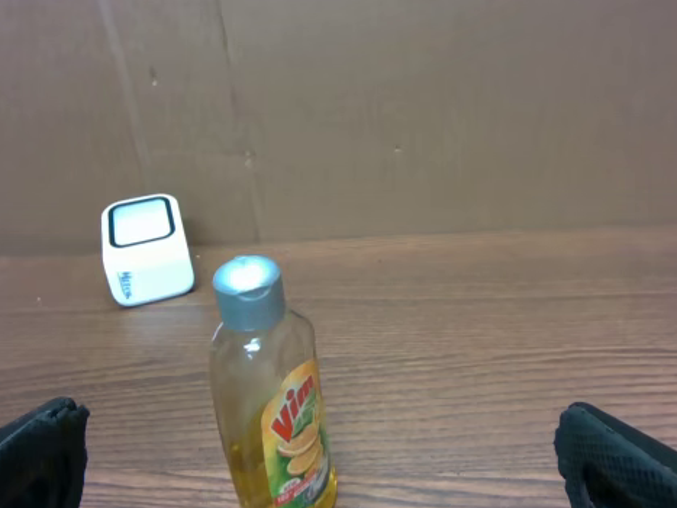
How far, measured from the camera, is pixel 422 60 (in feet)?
1.770

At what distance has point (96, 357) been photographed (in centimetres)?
44.2

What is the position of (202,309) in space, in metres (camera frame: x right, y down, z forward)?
(-0.147, 0.060, 0.506)

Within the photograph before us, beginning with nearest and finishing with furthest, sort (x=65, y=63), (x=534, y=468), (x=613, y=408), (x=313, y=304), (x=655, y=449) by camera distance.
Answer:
1. (x=655, y=449)
2. (x=534, y=468)
3. (x=613, y=408)
4. (x=313, y=304)
5. (x=65, y=63)

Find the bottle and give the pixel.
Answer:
(273,392)

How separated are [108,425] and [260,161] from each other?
14.36 inches

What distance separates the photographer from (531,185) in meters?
0.594

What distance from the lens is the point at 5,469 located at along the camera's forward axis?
71mm

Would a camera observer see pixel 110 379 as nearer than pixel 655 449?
No

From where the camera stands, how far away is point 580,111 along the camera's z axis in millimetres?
549

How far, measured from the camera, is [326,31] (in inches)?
21.08

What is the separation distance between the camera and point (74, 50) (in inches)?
22.42

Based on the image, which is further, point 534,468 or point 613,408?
point 613,408

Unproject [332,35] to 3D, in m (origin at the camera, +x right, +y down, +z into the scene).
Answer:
(-0.006, -0.251, 0.537)

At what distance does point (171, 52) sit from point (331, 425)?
1.542 feet

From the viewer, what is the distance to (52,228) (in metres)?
0.688

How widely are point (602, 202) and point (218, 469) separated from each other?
0.544 meters

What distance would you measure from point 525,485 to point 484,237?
1.211 ft
